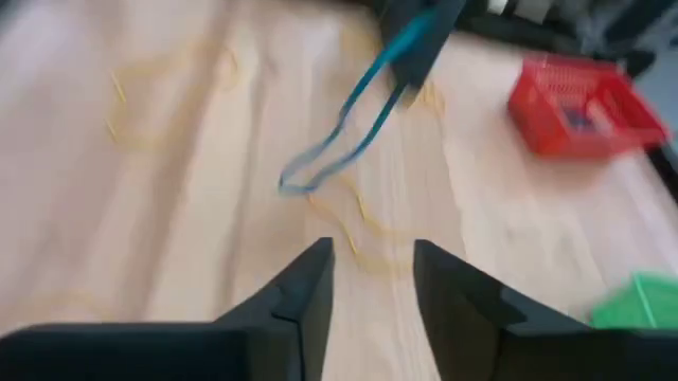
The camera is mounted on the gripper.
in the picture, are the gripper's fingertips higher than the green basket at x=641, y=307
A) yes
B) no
A) yes
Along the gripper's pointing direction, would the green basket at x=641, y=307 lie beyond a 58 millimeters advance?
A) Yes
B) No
A) Yes
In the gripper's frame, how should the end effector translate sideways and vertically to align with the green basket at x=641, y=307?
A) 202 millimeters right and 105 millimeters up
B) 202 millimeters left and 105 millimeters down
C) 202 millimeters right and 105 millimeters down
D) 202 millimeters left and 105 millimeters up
C) 202 millimeters right and 105 millimeters down
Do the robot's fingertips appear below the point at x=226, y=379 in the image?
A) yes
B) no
B) no
